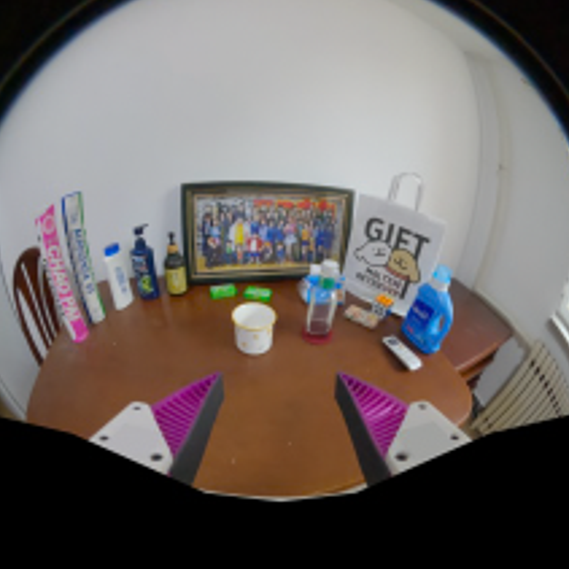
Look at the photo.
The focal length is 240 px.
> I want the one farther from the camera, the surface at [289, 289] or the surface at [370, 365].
I think the surface at [289, 289].
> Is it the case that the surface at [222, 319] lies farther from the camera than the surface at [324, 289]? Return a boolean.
true
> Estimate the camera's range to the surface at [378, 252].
That's 70.3 cm.
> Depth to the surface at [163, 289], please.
72.9 cm, roughly.
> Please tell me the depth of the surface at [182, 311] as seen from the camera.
That's 64.4 cm.
